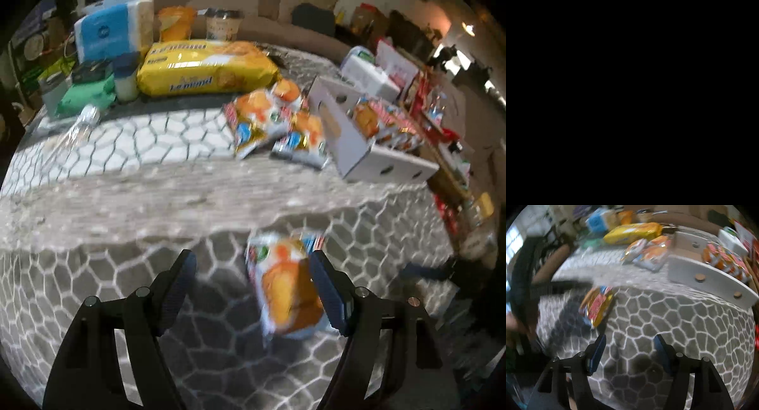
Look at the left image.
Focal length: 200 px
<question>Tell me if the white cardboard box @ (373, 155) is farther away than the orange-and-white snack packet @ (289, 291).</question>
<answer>yes</answer>
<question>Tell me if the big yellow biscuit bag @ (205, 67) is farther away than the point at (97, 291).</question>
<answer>yes</answer>
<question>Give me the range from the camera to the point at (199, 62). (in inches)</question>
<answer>8.4 inches</answer>
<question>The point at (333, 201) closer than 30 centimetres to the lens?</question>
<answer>yes</answer>
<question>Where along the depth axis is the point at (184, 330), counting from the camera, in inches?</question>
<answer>5.0 inches</answer>
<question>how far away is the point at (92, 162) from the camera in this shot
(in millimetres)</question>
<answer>175 millimetres</answer>
